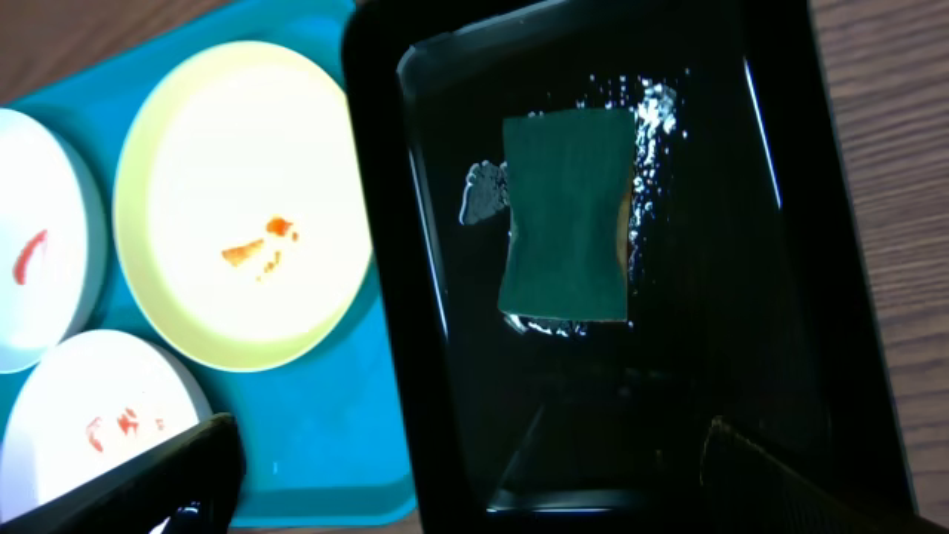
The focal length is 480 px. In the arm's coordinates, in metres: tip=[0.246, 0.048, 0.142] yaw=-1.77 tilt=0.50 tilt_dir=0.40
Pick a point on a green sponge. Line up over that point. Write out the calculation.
Green sponge: at (564, 215)
Going straight down, the gripper lands at: (560, 329)
Error right in the image ≈ 0.005 m
Error up in the image ≈ 0.053 m
Image right, in the arm's axes = (cos(yaw), sin(yaw)) = (cos(-1.77), sin(-1.77)) = (-0.198, -0.980)
Image up, in the arm's axes = (-sin(yaw), cos(yaw)) = (0.980, -0.198)
Move = error right * image right + error up * image up = 0.005 * (-0.198, -0.980) + 0.053 * (0.980, -0.198) = (0.051, -0.015) m
New position = tip + move = (0.246, 0.048) + (0.051, -0.015) = (0.297, 0.033) m
Distance to move = sqrt(0.051^2 + (-0.015)^2) = 0.053 m
Lined up to begin with (within 0.02 m)? 0.053 >= 0.02, so no
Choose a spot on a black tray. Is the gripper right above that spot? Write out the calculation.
Black tray: at (771, 297)
Going straight down, the gripper lands at: (560, 329)
Error right in the image ≈ 0.091 m
Error up in the image ≈ 0.018 m
Image right, in the arm's axes = (cos(yaw), sin(yaw)) = (cos(-1.77), sin(-1.77)) = (-0.198, -0.980)
Image up, in the arm's axes = (-sin(yaw), cos(yaw)) = (0.980, -0.198)
Move = error right * image right + error up * image up = 0.091 * (-0.198, -0.980) + 0.018 * (0.980, -0.198) = (0.000, -0.093) m
New position = tip + move = (0.246, 0.048) + (0.000, -0.093) = (0.246, -0.045) m
Distance to move = sqrt(0.000^2 + (-0.093)^2) = 0.093 m
Lined up (within 0.02 m)? 0.093 >= 0.02, so no
